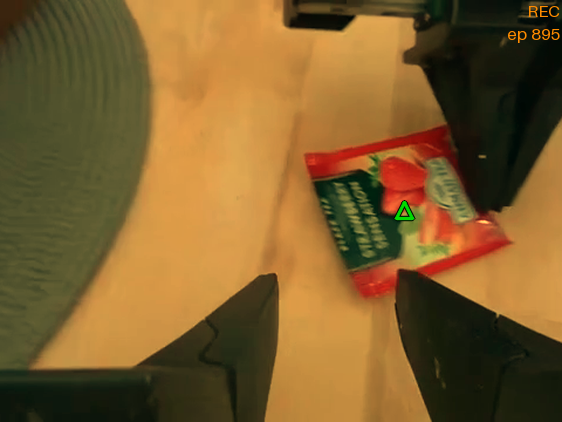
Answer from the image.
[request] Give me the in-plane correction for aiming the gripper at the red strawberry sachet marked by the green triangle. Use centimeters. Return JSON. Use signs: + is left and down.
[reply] {"left_cm": -3.5, "down_cm": -0.2}
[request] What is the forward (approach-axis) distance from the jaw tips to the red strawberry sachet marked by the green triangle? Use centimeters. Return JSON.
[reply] {"value_cm": 5.7}
